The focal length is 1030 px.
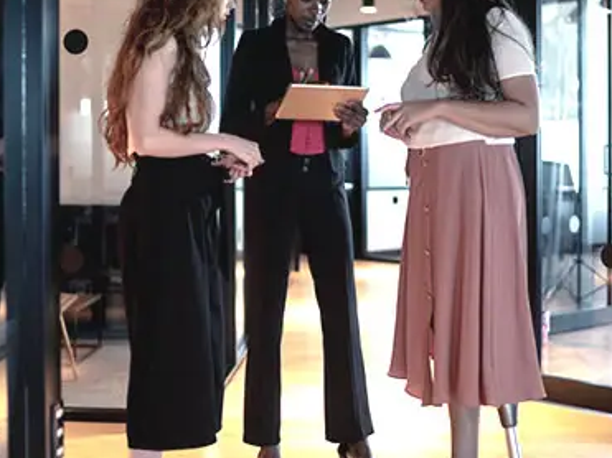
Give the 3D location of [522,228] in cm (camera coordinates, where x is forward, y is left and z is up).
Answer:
(275, -57, 0)

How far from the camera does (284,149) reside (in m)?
3.08

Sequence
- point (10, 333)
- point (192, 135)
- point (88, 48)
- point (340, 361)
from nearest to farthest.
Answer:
1. point (10, 333)
2. point (192, 135)
3. point (340, 361)
4. point (88, 48)

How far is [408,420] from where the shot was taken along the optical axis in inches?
165

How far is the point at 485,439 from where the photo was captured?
12.7ft

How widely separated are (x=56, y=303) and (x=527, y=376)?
4.13 feet

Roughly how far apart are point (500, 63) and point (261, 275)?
97 centimetres

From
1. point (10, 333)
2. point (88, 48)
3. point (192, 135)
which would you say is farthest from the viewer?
point (88, 48)

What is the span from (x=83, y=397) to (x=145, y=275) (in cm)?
179

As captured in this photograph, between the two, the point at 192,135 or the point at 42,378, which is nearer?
the point at 42,378

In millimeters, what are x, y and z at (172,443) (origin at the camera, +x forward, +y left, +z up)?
(2650, 343, -552)

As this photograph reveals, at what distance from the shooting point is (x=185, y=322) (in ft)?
8.59

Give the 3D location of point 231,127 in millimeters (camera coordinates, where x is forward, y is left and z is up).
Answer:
(3191, 230, 314)

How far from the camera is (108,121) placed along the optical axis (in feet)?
8.81

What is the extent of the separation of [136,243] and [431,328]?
0.82 m

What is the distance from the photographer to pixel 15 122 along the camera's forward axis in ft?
6.79

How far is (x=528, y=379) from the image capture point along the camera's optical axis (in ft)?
8.98

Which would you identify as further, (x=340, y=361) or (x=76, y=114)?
(x=76, y=114)

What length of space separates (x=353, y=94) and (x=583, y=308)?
219cm

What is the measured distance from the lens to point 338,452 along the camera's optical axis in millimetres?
3243

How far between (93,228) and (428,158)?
2.13 metres

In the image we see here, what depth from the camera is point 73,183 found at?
4.40 meters

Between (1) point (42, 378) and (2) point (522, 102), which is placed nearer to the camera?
(1) point (42, 378)
